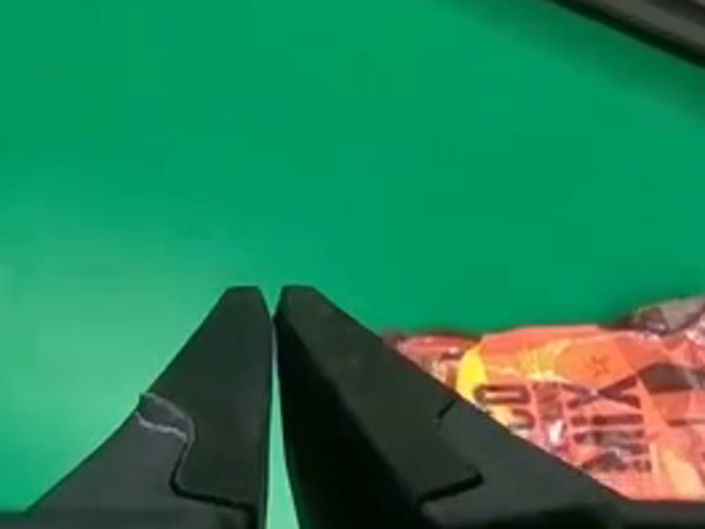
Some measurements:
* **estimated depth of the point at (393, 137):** 338 mm
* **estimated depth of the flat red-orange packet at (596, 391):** 308 mm
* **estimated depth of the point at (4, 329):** 353 mm
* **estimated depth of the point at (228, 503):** 60 mm
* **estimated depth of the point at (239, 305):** 98 mm
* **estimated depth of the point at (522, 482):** 66 mm
